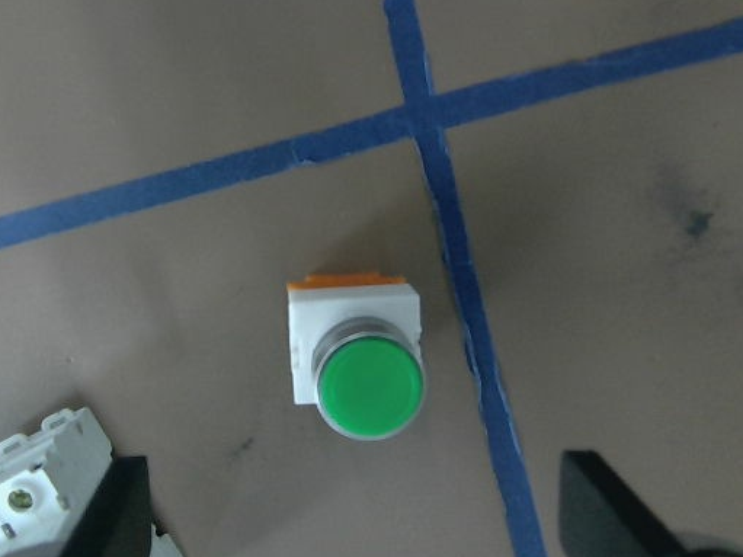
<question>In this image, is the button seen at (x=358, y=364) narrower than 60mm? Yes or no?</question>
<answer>Yes</answer>
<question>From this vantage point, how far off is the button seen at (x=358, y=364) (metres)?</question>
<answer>0.159m</answer>
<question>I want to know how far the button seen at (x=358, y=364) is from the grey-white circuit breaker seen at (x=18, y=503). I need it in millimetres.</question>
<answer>105mm</answer>
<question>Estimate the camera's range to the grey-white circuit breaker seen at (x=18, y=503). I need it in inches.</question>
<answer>7.3in</answer>
